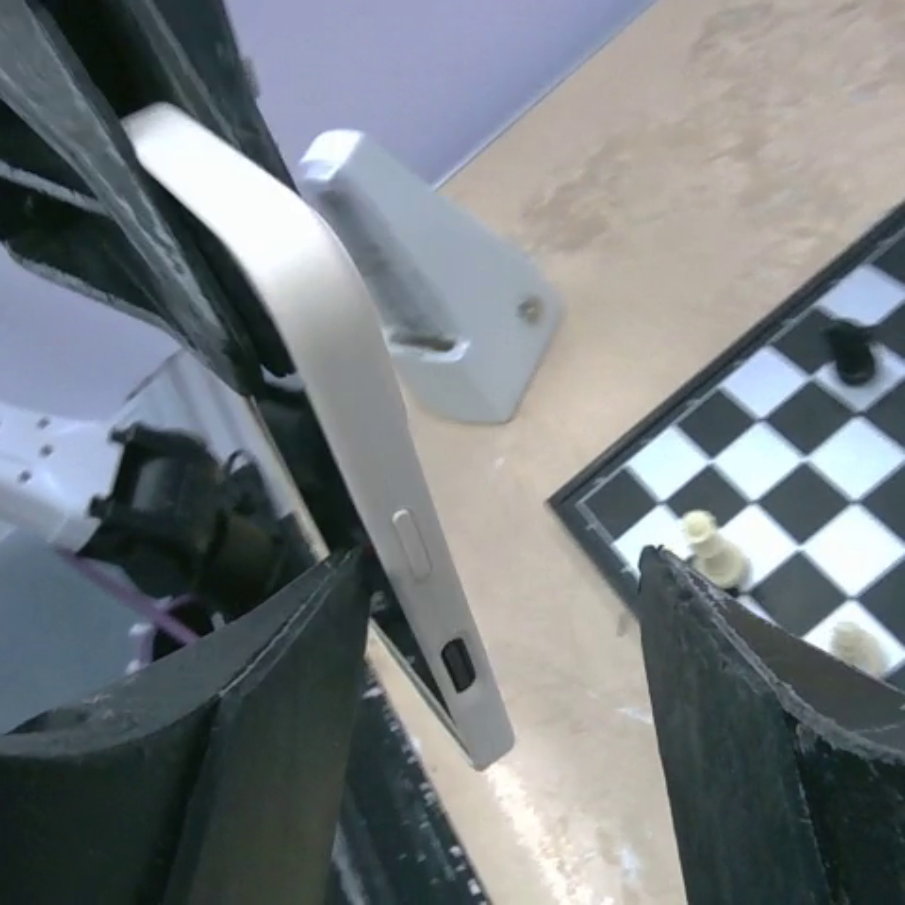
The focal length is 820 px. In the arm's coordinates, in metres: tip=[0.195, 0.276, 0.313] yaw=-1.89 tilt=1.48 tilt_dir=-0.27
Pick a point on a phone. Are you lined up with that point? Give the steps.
Phone: at (338, 378)
Where the gripper would land if lowered straight down: (494, 608)
Gap right in the picture ≈ 0.004 m
Gap up in the picture ≈ 0.006 m
Picture right, in the arm's axes = (cos(yaw), sin(yaw)) = (cos(-1.89), sin(-1.89)) = (-0.314, -0.949)
Picture up, in the arm's axes = (-sin(yaw), cos(yaw)) = (0.949, -0.314)
Move = gap right * picture right + gap up * picture up = 0.004 * (-0.314, -0.949) + 0.006 * (0.949, -0.314) = (0.004, -0.006) m
New position = tip + move = (0.195, 0.276) + (0.004, -0.006) = (0.199, 0.270) m
Length of the move = sqrt(0.004^2 + (-0.006)^2) = 0.007 m
Lined up (within 0.02 m)? 0.007 < 0.02, so yes
